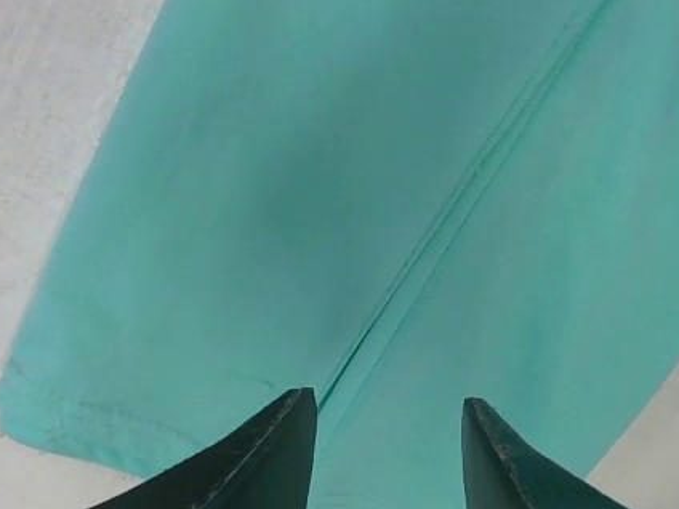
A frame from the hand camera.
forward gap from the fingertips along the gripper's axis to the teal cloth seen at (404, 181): 0.094 meters.
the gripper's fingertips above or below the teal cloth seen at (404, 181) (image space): Below.
